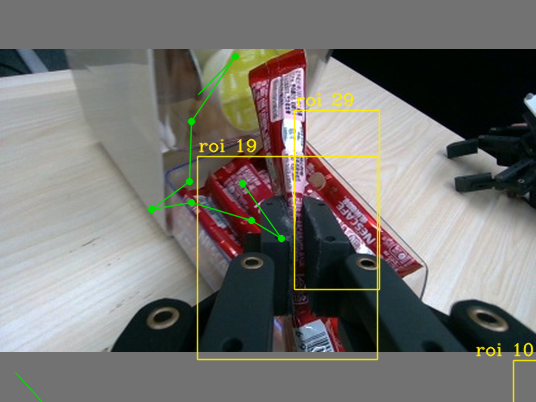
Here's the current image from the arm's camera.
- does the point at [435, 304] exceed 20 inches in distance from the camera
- No
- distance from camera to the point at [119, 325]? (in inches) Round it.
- Approx. 7 inches
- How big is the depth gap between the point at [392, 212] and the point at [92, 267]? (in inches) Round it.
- Approx. 5 inches
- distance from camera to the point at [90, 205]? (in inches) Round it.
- Approx. 9 inches
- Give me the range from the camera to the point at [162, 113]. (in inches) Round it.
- Approx. 5 inches
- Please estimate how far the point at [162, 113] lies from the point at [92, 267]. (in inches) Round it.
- Approx. 5 inches
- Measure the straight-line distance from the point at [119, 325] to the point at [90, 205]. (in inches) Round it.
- Approx. 4 inches
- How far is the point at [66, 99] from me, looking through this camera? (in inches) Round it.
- Approx. 12 inches
